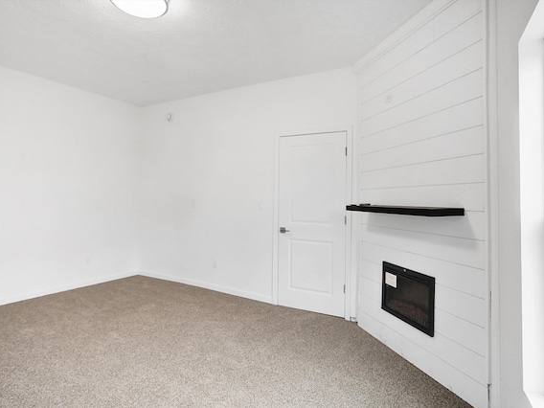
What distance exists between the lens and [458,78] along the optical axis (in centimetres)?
205

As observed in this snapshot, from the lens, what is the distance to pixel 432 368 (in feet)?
7.18

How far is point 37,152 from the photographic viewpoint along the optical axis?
3863 millimetres

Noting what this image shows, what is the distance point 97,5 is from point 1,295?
333 cm

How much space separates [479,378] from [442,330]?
331 millimetres

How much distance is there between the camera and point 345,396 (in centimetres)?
196

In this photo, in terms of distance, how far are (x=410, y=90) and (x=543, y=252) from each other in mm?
1515

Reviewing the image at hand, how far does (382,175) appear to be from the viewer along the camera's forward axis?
279 cm

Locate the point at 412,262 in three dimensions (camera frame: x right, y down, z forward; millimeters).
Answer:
(1086, 456, 2408)

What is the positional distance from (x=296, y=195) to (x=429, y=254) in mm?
1678

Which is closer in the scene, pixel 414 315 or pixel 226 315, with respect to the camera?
pixel 414 315

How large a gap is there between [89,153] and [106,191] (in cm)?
58

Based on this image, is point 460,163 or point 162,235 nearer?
point 460,163

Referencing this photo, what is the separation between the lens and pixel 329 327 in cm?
306

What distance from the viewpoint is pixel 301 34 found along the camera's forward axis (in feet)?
8.99

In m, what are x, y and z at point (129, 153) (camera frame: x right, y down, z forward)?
(-2.27, -0.80, 4.97)

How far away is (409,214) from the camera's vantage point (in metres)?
2.17

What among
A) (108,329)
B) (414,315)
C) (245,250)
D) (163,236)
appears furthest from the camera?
(163,236)

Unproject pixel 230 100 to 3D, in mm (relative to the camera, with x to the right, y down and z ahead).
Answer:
(-555, -1384, 4145)

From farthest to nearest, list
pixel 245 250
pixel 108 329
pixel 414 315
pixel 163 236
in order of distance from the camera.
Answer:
pixel 163 236
pixel 245 250
pixel 108 329
pixel 414 315

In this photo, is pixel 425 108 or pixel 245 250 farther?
pixel 245 250

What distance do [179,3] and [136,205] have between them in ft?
11.5

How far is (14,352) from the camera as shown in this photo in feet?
7.96
